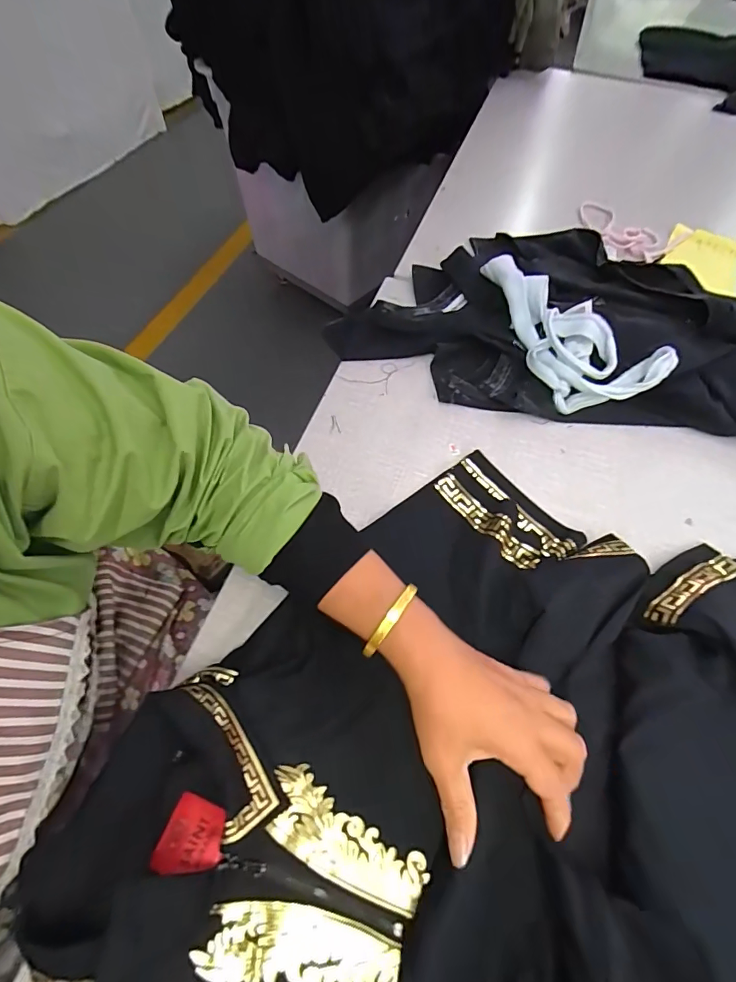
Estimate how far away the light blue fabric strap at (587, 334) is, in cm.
60.5
